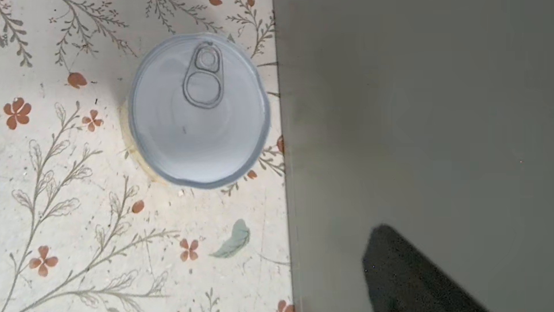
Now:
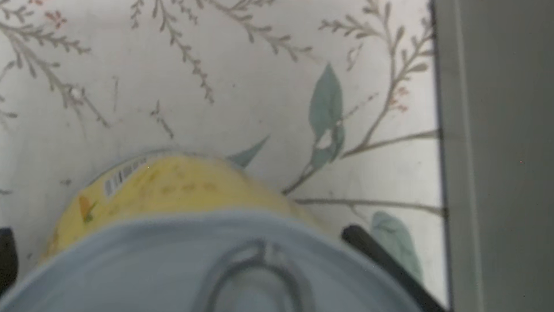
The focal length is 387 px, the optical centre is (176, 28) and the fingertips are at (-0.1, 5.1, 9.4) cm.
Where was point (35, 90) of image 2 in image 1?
[106, 41]
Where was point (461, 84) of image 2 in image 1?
[285, 42]
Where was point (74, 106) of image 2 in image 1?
[122, 48]
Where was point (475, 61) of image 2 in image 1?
[285, 30]
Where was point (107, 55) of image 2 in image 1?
[136, 28]
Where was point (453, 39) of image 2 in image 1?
[282, 24]
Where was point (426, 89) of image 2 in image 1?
[271, 45]
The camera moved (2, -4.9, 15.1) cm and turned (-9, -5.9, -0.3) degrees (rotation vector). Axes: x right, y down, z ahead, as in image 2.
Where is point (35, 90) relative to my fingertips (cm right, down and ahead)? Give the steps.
Match in image 1: (106, 41)
Lens distortion: small
Corrected for the turn = (106, 41) rotated by (9, 5.9, 0.3) degrees = (146, -20)
Shift in x = 146 - 35 = 111 px
Pixels from centre = 146 - 176 = -30 px
Depth = (focal length * move right - pixels from centre * move ahead) / shift = (387 * 2 - (-30) * 15.1) / 111 = (774 - (-453)) / 111 = 1227 / 111 = 11.1 cm
Right of the camera = (x - centre x) * depth / focal length = (35 - 176) * 11.1 / 387 = -4.0 cm
Down from the camera = (y - centre y) * depth / focal length = (90 - 28) * 11.1 / 387 = 1.8 cm
Offset = (right, down, depth) - fingertips = (-4.0, 1.8, 11.1) - (-0.1, 5.1, 9.4) = (-3.9, -3.3, 1.7) cm
Is that point where the fingertips would close? no
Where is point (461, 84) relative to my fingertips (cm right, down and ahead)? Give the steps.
Match in image 1: (285, 42)
Lens distortion: small
Corrected for the turn = (285, 42) rotated by (9, 5.9, 0.3) degrees = (331, -19)
Shift in x = 331 - 461 = -130 px
Pixels from centre = 331 - 176 = 155 px
Depth = (focal length * move right - pixels from centre * move ahead) / shift = (387 * 2 - 155 * 15.1) / (-130) = (774 - 2340.5) / (-130) = -1566.5 / (-130) = 12.1 cm
Right of the camera ≈ 8.9 cm
Down from the camera ≈ 1.6 cm
Offset = (right, down, depth) - fingertips = (8.9, 1.6, 12.1) - (-0.1, 5.1, 9.4) = (9.0, -3.5, 2.7) cm
Is that point where the fingertips would close? no
